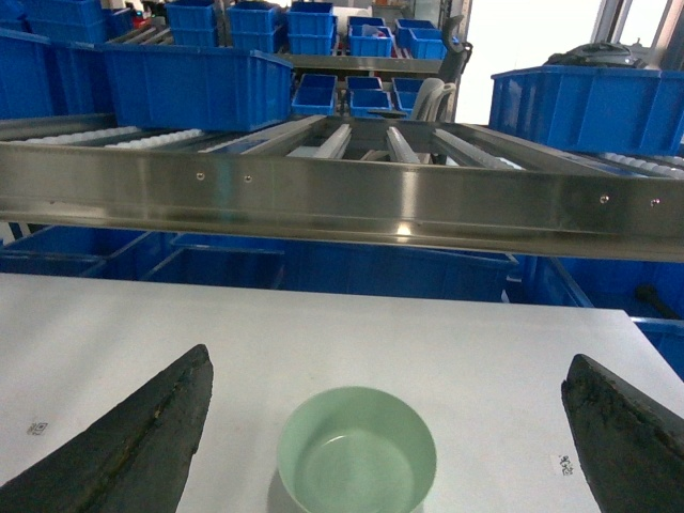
- claw tip to the green bowl at (358,452) distance: 30.4cm
